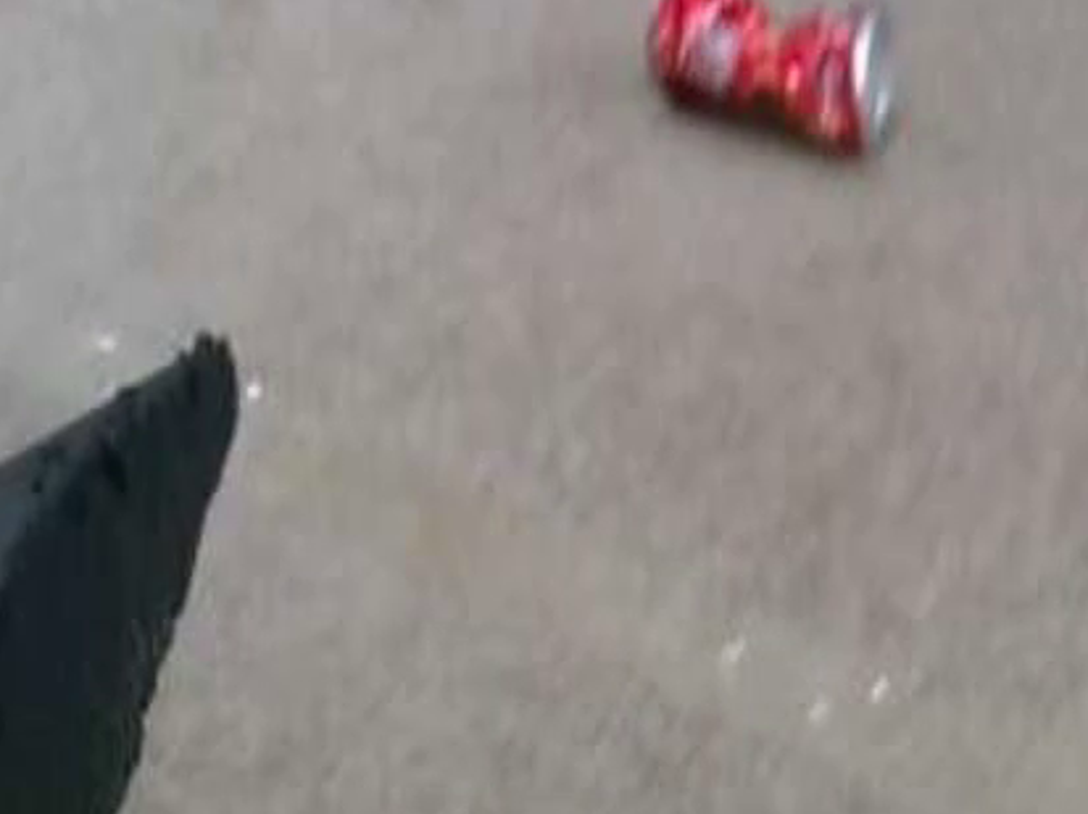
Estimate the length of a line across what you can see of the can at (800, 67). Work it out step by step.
Actual size ~ 12.9 cm
Endpoints: (650, 26), (889, 92)
Size in pixels = sqrt((889 - 650)**2 + (92 - 26)**2) = 248 px
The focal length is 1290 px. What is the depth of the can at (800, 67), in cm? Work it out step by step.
Distance = focal length * actual size / size in pixels = 1290 * 12.9 / 248 = 67.1 cm
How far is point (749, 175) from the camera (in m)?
0.663
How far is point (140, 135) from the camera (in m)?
0.689
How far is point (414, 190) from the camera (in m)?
0.651
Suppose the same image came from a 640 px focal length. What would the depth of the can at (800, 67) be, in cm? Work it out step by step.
Distance = focal length * actual size / size in pixels = 640 * 12.9 / 248 = 33.3 cm
